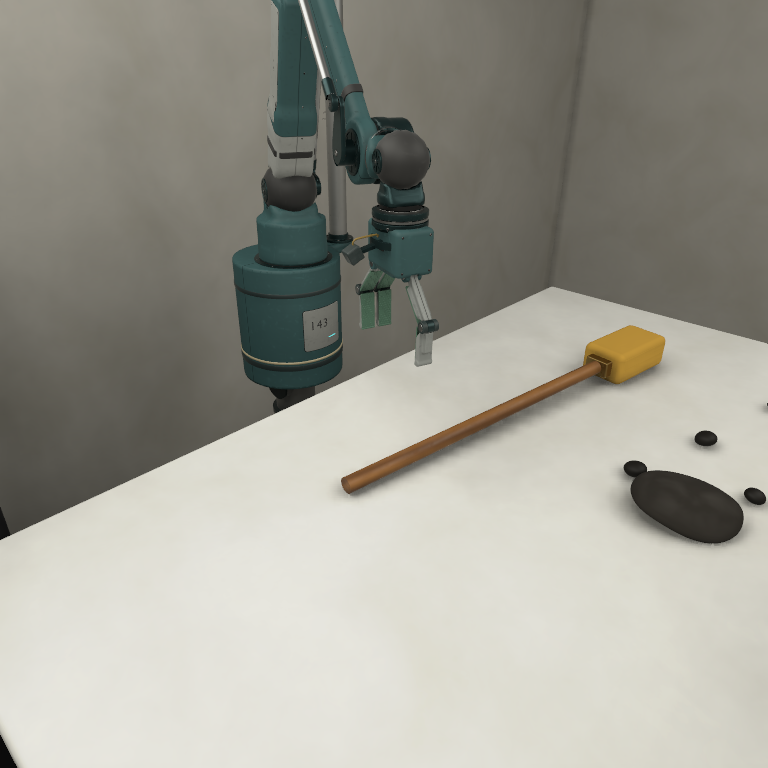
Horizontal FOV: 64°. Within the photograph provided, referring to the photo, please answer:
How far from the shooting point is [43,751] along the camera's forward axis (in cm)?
68.8

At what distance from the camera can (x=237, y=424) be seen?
2.474m

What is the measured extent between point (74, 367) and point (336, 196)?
970 mm

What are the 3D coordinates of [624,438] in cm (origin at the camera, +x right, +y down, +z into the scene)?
(49.6, 11.2, 126.6)

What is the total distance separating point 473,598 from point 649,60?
3283mm

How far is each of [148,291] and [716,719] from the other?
186.2cm

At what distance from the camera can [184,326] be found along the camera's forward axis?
2.144 meters

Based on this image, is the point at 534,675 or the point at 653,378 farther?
the point at 653,378

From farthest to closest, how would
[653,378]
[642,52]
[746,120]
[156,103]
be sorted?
[642,52]
[746,120]
[156,103]
[653,378]

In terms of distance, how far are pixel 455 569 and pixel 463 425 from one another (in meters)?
0.356

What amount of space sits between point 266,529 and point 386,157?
61.4 centimetres

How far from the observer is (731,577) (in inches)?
36.61

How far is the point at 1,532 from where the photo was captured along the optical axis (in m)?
1.093

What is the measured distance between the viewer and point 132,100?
69.69 inches

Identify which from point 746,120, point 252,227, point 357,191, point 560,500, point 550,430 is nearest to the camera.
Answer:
point 560,500

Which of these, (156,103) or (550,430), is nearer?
(550,430)

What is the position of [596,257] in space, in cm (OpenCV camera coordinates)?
(129.6, -77.2, 374.4)

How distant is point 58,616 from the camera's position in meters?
0.853

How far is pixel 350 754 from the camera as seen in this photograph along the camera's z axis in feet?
2.260

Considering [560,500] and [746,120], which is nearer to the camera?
[560,500]

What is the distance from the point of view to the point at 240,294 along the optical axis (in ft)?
5.348

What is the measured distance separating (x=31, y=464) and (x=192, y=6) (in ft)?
4.808

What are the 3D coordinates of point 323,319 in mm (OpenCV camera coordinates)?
(-162, -173, 1647)
